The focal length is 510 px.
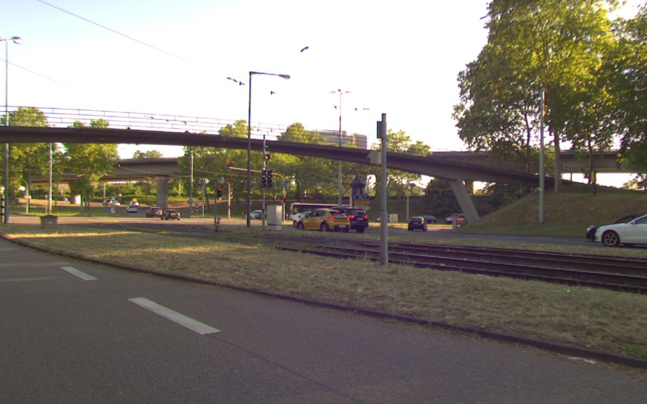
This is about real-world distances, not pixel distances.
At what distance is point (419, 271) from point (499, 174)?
4094 centimetres

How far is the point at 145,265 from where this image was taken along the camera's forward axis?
11891mm

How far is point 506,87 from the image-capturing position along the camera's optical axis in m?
40.0

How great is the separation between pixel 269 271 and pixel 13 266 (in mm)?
7562

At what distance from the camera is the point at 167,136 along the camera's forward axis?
37.0 metres

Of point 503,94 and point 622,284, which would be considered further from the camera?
point 503,94

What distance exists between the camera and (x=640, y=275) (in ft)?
30.8

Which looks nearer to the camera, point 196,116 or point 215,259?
point 215,259

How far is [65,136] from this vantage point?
3537cm

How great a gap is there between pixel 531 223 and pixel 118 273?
33.5m

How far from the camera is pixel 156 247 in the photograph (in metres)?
16.9

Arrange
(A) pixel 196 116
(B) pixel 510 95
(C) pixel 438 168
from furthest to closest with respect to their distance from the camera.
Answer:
(C) pixel 438 168 → (B) pixel 510 95 → (A) pixel 196 116

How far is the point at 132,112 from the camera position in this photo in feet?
117

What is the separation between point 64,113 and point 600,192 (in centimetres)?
4090

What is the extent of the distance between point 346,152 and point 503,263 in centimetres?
3088

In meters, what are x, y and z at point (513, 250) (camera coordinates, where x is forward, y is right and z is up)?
(15.40, 5.82, -1.46)

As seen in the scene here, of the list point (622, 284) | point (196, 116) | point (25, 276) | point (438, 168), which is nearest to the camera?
point (622, 284)

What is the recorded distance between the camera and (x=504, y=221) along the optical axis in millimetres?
41868

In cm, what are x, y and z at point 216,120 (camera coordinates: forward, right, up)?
(3733, -765, 573)

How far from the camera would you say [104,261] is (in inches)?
528

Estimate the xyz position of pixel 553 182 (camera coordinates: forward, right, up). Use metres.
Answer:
(49.35, 22.74, 1.90)

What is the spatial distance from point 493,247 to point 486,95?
2964 cm
